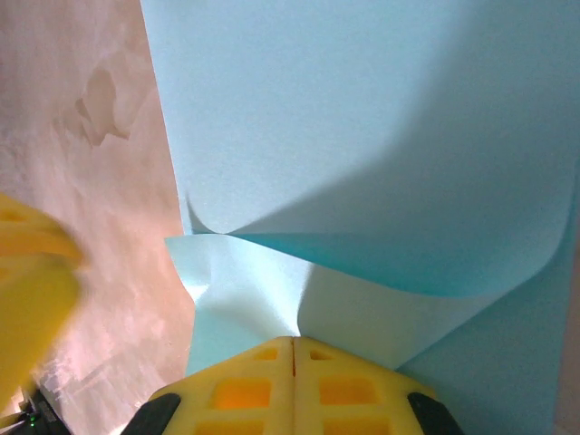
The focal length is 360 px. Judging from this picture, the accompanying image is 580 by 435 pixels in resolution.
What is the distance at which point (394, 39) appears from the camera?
59 millimetres

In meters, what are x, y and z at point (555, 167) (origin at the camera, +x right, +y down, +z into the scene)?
(0.037, -0.008, 0.049)

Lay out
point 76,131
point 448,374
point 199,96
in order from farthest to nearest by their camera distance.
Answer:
point 76,131
point 199,96
point 448,374

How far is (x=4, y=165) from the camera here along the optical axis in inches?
10.51

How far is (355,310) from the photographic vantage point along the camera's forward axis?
3.02 inches

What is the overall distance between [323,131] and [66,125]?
0.148m

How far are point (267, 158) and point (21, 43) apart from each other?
0.591 feet

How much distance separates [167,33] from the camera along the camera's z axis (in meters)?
0.099

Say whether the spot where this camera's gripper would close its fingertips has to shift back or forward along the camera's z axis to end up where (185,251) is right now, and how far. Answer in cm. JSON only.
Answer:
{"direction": "forward", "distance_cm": 2.4}

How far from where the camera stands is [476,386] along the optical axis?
6.4 centimetres

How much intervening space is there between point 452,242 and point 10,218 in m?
0.100

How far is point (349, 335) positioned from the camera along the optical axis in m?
0.079

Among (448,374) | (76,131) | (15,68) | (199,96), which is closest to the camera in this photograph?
(448,374)

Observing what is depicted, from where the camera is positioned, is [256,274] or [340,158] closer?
[340,158]

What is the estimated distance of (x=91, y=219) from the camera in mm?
172

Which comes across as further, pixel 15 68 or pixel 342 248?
pixel 15 68

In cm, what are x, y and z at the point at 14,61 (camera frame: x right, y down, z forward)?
(-15.1, -8.8, 19.3)

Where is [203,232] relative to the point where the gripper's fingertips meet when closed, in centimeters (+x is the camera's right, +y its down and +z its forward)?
(-2.7, -3.2, 1.5)

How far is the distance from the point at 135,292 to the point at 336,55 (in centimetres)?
13.4

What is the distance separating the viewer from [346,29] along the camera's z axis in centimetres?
6.4

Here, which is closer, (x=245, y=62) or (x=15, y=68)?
(x=245, y=62)

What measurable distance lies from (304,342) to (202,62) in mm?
75

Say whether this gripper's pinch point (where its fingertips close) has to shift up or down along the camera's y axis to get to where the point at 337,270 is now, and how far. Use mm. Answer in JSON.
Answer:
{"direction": "up", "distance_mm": 25}

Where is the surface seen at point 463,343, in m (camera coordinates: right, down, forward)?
(0.031, 0.022, 0.063)

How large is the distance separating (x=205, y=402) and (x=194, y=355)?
6.8 cm

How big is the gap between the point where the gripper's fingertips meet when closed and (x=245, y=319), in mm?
19

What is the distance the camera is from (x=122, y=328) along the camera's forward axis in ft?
0.586
